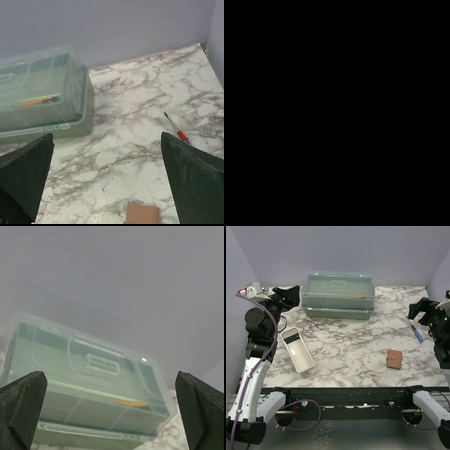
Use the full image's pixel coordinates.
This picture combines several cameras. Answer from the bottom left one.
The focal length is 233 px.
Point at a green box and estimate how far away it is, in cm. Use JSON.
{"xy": [109, 381], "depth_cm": 50.3}
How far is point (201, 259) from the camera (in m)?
0.616
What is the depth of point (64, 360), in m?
0.471
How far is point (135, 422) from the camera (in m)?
0.536
